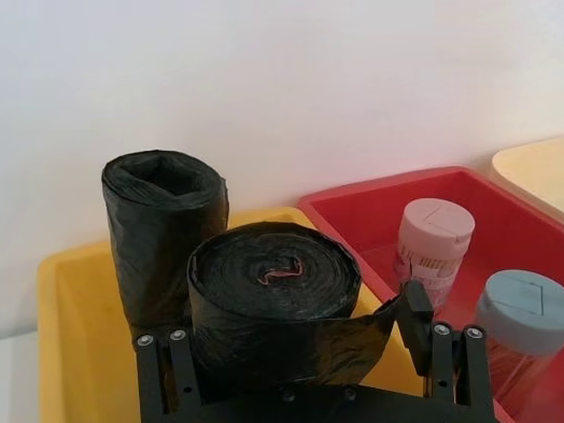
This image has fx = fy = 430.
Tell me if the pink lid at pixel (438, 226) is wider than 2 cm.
Yes
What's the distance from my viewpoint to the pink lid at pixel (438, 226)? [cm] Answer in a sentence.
The pink lid at pixel (438, 226) is at a depth of 30.3 cm.
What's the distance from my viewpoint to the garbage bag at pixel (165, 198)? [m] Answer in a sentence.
The garbage bag at pixel (165, 198) has a depth from the camera of 0.158 m.
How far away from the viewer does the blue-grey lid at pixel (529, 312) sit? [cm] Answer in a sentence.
From the viewpoint of this photo, the blue-grey lid at pixel (529, 312) is 23.3 cm away.
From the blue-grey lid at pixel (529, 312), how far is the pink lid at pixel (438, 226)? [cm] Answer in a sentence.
The 3D distance between the blue-grey lid at pixel (529, 312) and the pink lid at pixel (438, 226) comes to 9.2 cm.
